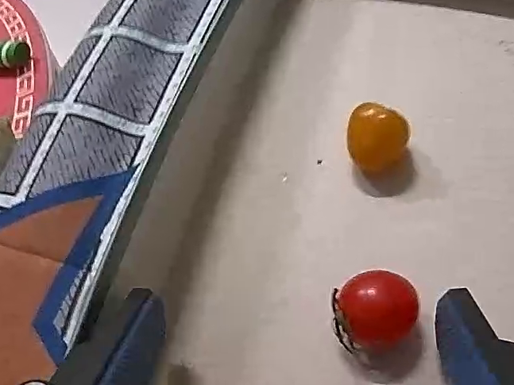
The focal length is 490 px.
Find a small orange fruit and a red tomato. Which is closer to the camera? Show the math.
Small orange fruit: pixel (376, 129), depth ≈ 14.5 cm
Red tomato: pixel (376, 305), depth ≈ 11.5 cm
Comparison: 11.5 < 14.5
Closer: red tomato
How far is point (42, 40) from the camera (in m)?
0.506
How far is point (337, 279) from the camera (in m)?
0.138
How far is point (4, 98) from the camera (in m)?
0.459
